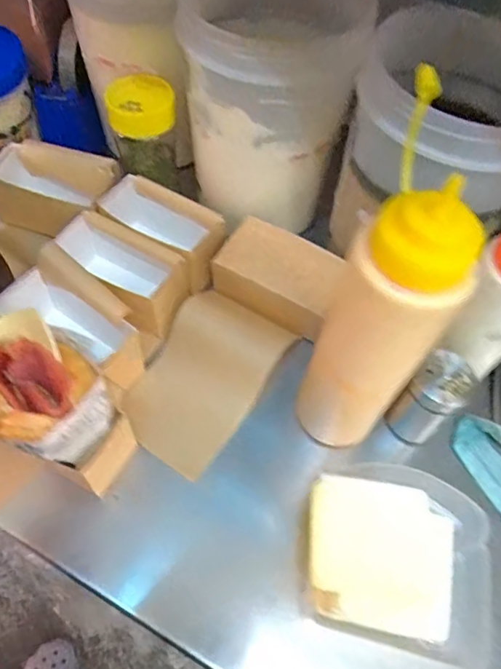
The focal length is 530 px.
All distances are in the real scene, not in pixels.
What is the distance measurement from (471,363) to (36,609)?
3.601 feet

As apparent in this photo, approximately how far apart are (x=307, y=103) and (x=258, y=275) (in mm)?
153

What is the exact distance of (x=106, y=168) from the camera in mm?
534

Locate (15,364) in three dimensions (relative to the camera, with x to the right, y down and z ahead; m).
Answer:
(-0.164, 0.021, 0.365)

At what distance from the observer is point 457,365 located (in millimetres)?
407

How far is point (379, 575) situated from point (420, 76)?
12.72 inches

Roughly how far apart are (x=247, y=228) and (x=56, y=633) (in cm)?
105.1

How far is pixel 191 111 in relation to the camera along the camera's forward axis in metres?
0.466

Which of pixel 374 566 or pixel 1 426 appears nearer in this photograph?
pixel 1 426

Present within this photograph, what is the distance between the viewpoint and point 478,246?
27.7cm

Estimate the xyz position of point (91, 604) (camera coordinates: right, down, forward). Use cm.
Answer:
(-34.3, 58.3, 114.3)

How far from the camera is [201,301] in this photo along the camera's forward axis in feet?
1.658

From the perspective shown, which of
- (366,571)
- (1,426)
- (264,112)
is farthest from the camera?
(264,112)

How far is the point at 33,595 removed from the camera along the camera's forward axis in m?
1.138

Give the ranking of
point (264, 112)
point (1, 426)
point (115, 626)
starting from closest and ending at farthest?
point (1, 426) < point (264, 112) < point (115, 626)

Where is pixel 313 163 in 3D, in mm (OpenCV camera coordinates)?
(57, -157, 483)

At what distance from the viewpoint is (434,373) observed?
40.9 centimetres

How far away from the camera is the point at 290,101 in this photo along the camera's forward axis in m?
0.421

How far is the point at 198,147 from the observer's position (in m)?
0.494

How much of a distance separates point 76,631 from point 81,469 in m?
0.954

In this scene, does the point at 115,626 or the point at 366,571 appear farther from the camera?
the point at 115,626

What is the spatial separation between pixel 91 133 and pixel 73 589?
3.186ft

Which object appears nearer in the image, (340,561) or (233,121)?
(340,561)
